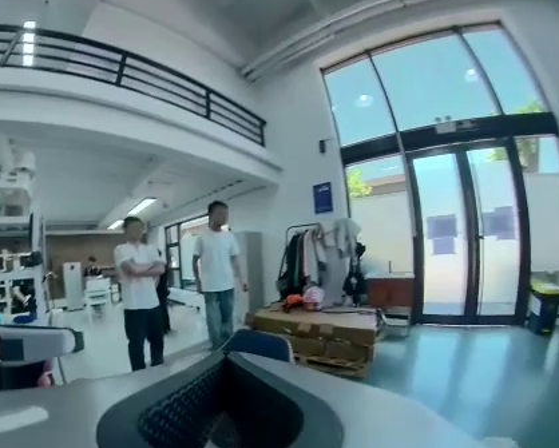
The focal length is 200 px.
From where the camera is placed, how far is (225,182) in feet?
13.08

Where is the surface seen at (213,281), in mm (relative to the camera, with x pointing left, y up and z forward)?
(671, -589, 1948)

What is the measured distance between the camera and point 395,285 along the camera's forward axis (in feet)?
7.96

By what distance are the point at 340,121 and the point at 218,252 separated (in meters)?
2.92

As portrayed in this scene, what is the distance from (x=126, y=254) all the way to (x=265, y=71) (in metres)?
4.13

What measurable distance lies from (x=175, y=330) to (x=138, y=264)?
7.526 ft

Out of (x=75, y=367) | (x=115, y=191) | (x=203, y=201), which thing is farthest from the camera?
(x=203, y=201)

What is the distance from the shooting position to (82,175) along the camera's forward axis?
7.246ft

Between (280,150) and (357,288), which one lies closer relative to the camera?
(357,288)

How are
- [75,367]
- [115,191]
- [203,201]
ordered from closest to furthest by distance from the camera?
1. [75,367]
2. [115,191]
3. [203,201]

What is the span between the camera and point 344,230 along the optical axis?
264.0cm

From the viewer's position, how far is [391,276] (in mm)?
2539

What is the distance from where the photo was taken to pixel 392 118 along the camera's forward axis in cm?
288.7

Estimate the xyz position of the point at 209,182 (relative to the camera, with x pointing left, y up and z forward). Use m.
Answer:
(1.331, 0.836, 3.791)

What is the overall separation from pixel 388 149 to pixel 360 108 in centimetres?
84.0

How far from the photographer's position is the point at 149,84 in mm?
1884

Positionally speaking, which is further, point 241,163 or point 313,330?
point 241,163

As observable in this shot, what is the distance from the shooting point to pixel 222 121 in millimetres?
2946

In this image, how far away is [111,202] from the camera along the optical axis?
11.592 feet

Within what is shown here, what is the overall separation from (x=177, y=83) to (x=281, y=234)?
9.036 ft

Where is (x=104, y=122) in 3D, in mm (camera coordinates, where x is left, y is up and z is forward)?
(1445, 972, 1304)

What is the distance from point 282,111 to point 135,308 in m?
3.85

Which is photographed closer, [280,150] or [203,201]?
[280,150]
